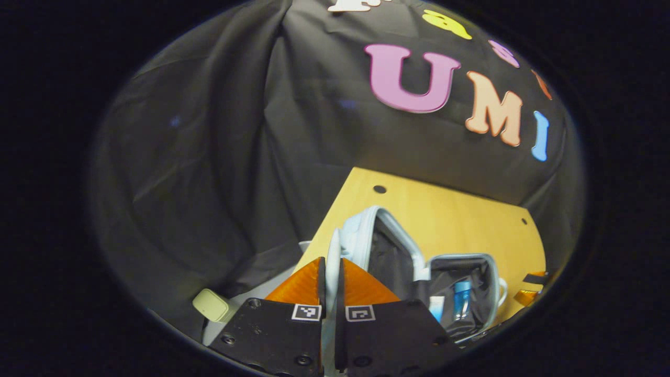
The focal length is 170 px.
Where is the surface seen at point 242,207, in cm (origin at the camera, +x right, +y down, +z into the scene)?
(-40.2, 7.2, 64.1)

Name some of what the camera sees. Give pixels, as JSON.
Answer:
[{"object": "suitcase lid", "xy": [361, 235]}]

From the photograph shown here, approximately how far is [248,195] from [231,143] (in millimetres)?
266

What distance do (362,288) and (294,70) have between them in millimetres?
724

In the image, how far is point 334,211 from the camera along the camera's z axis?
1.744ft

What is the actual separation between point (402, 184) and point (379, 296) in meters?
0.654

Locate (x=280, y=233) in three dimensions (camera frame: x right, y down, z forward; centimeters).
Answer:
(-30.8, 26.3, 87.6)

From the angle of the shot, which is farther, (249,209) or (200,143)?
(249,209)

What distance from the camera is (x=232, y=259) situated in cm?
63.5

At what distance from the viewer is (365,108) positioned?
0.525m

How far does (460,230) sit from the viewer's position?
44.8 centimetres

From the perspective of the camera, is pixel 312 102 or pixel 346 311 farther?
pixel 312 102

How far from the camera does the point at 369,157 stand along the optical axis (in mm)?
662

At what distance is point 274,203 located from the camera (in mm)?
796

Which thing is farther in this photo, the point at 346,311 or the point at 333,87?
the point at 333,87

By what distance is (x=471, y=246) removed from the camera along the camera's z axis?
1.255 ft

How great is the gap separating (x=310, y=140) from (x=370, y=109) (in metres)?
0.289

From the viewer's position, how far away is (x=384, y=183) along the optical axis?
0.672 metres
